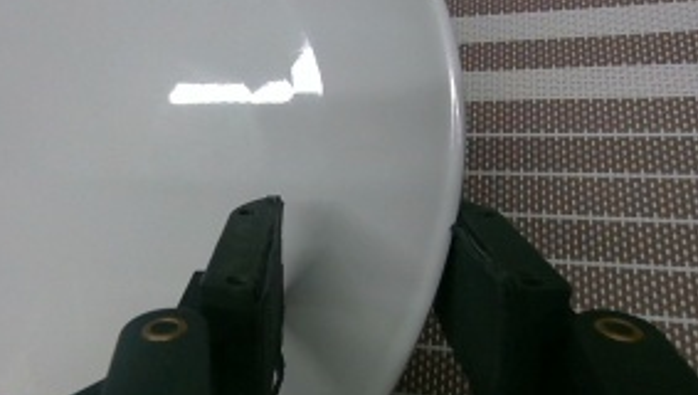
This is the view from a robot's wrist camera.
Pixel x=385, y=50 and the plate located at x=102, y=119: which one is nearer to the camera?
pixel x=385, y=50
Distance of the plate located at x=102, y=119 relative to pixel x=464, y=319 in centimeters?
approx. 11.9 cm
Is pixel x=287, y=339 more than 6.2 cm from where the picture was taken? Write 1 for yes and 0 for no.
1
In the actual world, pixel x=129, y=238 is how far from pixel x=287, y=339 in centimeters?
approx. 5.8 cm
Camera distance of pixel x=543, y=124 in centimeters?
approx. 16.1 cm
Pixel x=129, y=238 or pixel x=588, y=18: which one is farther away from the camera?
pixel x=588, y=18
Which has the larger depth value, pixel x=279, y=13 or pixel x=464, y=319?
pixel x=279, y=13
